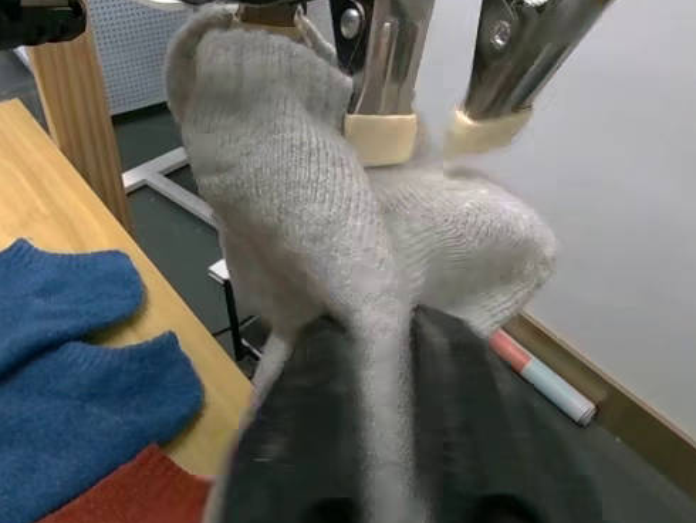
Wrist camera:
Query: Give me the depth of point (x=68, y=407). Use millimetres. Answer in a sentence.
Result: Seen from the camera, point (x=68, y=407) lies at a depth of 254 mm.
Query: Is point (x=112, y=432) more in the foreground than the soft grey cloth near (x=300, y=185)? (Y/N)
Result: N
Query: Please report the distance between the lens and point (x=172, y=471). Use millimetres. Answer in a sentence.
Result: The distance from the camera to point (x=172, y=471) is 242 mm.
Query: How far is point (x=385, y=175) from me, looking through this camera? Use millimetres. Answer in a sentence.
Result: Looking through the camera, point (x=385, y=175) is about 115 mm away.
